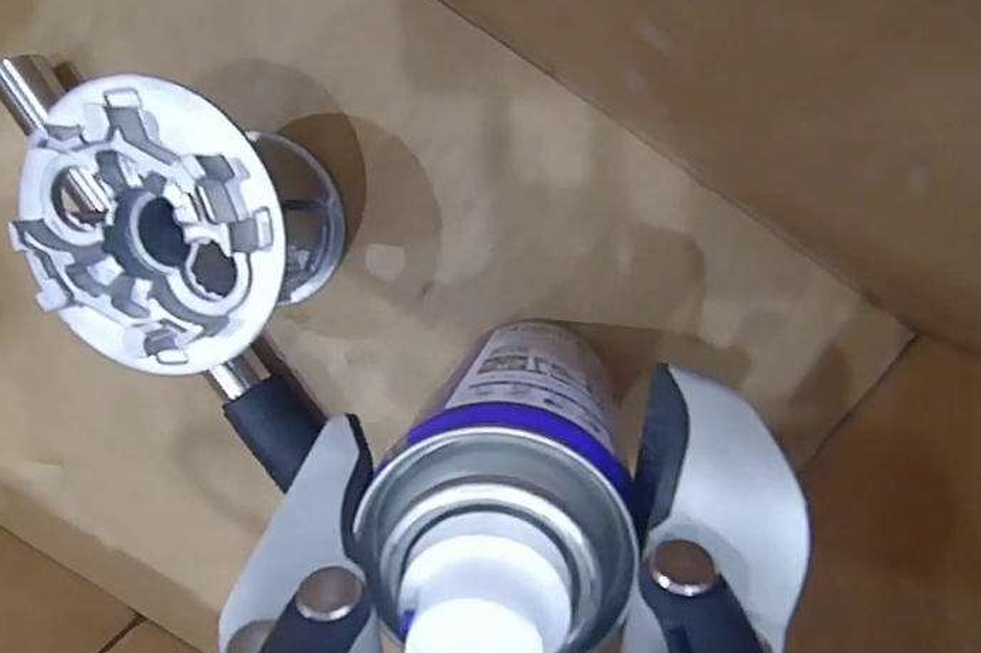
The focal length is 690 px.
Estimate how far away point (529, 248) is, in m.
0.178
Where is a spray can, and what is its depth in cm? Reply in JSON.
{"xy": [498, 547], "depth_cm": 8.5}
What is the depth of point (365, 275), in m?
0.186
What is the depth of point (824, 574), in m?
0.151
